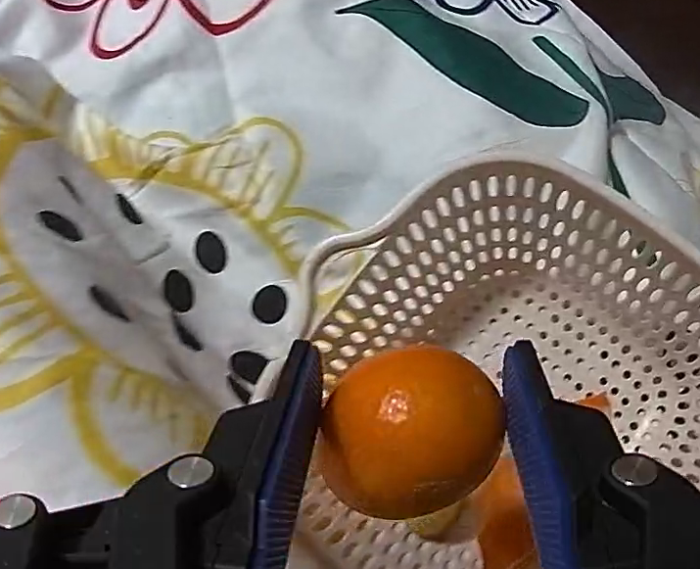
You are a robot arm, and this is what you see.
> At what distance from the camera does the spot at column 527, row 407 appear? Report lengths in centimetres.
10.0
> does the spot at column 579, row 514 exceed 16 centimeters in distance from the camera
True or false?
False
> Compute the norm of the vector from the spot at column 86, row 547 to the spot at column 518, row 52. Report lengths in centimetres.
37.3
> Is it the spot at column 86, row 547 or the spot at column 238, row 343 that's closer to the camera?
spot at column 86, row 547
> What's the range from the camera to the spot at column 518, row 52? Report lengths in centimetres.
36.0
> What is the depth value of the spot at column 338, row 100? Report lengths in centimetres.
31.3
